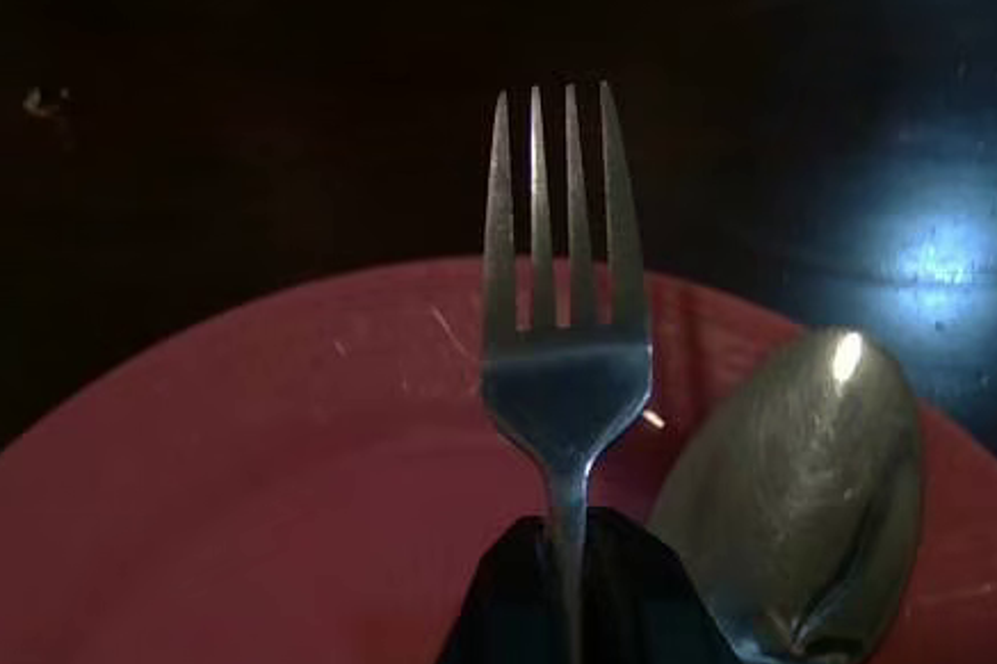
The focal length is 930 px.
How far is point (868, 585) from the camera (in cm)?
12.3
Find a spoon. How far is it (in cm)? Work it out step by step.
Position in the image: (799, 500)
Opposite edges: (734, 388), (894, 622)
Size in the image = √((894 - 734)² + (622 - 388)²) = 283 px
Physical size ≈ 3.9 cm
Distance from the camera = focal length · physical size / size in the image = 930 · 3.9 / 283 = 12.8 cm
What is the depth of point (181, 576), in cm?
15.3
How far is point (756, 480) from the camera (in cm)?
12.3
